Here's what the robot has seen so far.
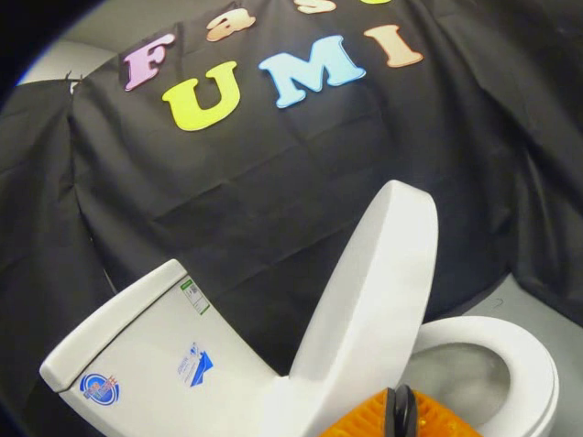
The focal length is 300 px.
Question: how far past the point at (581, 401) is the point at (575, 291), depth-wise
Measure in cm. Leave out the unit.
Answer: 34.6

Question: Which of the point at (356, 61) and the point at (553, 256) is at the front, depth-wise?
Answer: point at (553, 256)

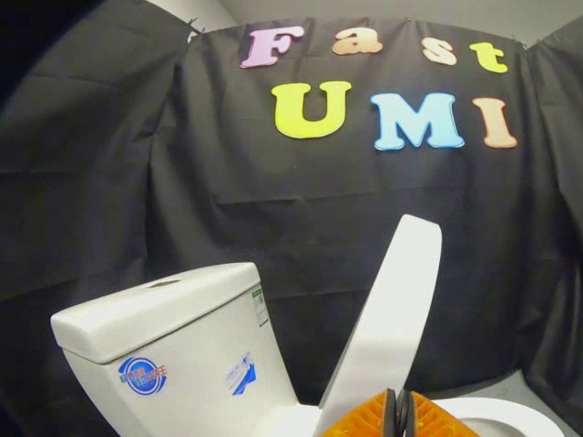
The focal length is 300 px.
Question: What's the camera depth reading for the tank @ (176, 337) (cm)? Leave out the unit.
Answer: 26.1

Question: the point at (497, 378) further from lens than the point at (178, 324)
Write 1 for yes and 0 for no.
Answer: 1

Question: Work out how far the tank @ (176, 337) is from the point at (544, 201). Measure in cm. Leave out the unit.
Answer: 128.9

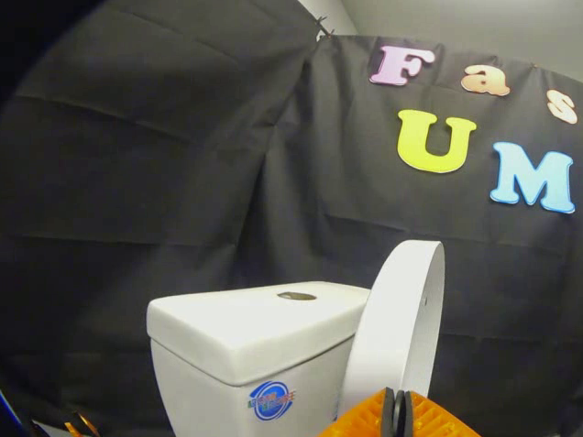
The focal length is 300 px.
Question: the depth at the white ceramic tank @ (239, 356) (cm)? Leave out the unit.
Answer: 17.7

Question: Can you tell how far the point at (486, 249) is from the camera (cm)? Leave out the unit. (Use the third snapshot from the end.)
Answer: 98.8

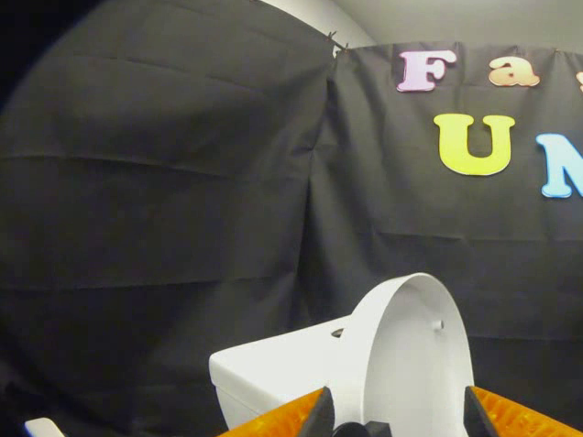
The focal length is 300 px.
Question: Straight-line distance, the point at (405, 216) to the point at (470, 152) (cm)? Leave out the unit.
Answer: 38.6

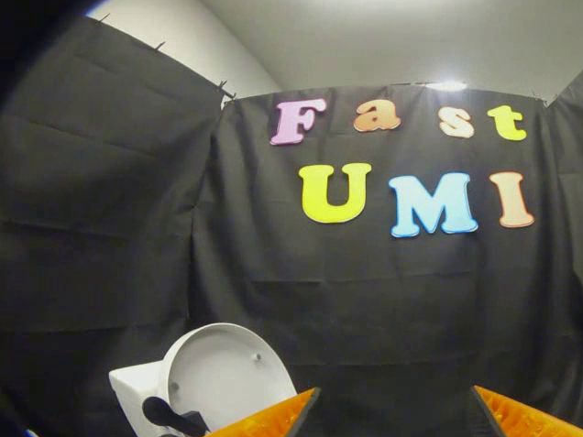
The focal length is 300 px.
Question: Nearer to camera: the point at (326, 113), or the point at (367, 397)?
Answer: point at (367, 397)

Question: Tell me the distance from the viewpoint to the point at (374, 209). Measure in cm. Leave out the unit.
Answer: 121.4

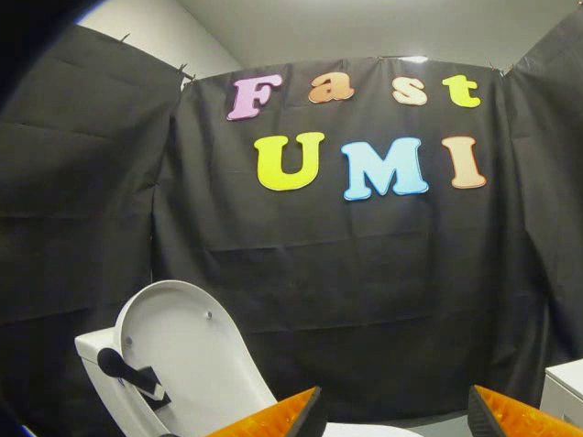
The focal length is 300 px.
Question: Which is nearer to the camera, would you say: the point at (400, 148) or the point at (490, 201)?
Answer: point at (490, 201)

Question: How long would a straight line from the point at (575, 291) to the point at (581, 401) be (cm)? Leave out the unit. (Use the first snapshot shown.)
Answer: 52.9

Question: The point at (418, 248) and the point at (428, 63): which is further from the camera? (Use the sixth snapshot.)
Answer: point at (428, 63)

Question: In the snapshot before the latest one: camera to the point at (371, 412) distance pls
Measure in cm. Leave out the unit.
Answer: 88.0

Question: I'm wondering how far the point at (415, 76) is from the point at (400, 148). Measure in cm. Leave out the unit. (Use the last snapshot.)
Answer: 59.1

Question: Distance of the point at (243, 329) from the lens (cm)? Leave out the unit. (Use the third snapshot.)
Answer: 20.2

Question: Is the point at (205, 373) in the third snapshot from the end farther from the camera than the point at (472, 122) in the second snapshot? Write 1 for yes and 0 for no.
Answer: 0

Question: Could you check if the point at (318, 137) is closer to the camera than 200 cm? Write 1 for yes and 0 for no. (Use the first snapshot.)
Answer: 1

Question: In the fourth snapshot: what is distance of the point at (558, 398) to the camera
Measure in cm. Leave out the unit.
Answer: 50.3

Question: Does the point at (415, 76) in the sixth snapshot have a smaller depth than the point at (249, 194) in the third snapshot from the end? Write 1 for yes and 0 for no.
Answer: 0

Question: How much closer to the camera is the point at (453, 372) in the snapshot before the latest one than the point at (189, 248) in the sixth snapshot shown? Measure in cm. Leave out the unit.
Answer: 43.1

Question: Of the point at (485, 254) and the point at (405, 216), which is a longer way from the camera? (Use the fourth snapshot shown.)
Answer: point at (405, 216)

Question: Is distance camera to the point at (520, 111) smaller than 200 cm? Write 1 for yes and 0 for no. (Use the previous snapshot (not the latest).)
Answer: 1

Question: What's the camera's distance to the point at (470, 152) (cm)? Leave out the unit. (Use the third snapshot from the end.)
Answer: 96.4

